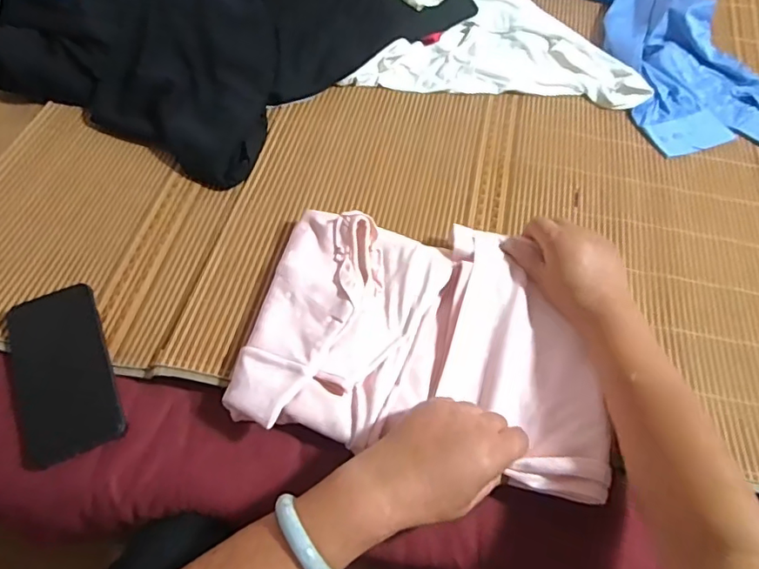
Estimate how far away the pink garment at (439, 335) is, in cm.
51.3
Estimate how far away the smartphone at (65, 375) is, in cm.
49.9
